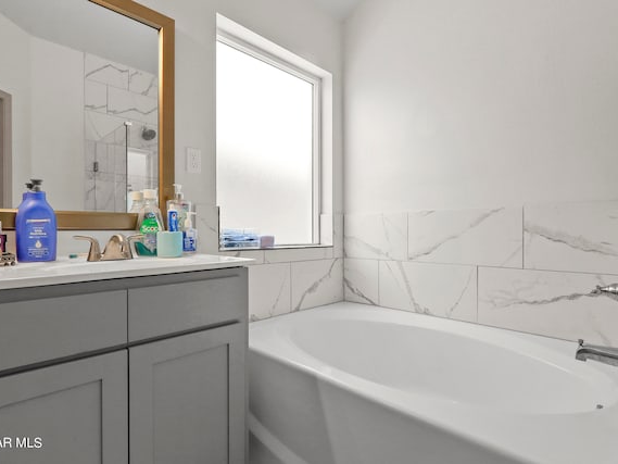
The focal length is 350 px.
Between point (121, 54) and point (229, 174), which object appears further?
point (229, 174)

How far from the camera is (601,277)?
1367 mm

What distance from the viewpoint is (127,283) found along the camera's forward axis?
921 millimetres

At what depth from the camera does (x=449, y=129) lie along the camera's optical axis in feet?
5.89

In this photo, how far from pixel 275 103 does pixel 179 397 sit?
5.60 ft

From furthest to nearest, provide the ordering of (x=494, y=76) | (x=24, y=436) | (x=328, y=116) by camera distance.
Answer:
(x=328, y=116) → (x=494, y=76) → (x=24, y=436)

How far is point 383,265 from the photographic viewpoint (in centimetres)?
208

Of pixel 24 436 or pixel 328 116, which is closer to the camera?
pixel 24 436

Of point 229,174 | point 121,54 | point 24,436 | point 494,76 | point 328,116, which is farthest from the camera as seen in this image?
point 328,116

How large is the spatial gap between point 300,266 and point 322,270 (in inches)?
7.2

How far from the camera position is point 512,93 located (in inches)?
62.7

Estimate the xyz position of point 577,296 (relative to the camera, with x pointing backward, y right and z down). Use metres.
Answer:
(-1.42, 1.09, 0.26)

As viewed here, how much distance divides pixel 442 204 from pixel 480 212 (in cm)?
20

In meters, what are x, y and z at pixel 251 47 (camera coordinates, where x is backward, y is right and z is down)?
(-1.95, -0.32, -1.01)

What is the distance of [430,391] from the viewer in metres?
1.63

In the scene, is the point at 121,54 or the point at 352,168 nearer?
the point at 121,54

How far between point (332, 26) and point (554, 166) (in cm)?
156

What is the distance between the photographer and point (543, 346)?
1.39 m

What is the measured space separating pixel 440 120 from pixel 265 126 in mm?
984

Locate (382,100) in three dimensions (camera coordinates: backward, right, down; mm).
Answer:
(-2090, 439, -779)

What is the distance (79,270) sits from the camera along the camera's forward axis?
0.91 metres

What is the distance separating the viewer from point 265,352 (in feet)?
4.43

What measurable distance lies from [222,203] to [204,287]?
35.1 inches
